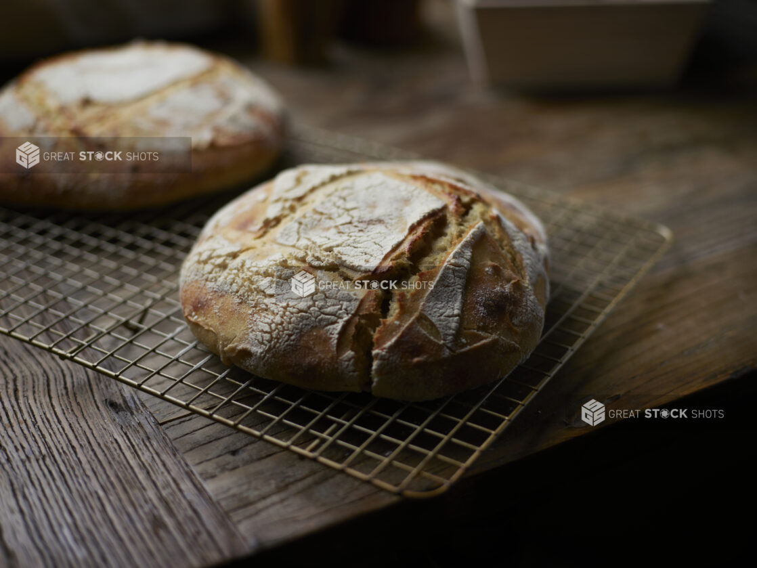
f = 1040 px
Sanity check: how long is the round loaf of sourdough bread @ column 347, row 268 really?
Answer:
Roughly 20.0 cm.
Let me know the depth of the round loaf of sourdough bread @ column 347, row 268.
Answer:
Estimated at 56.1 cm.
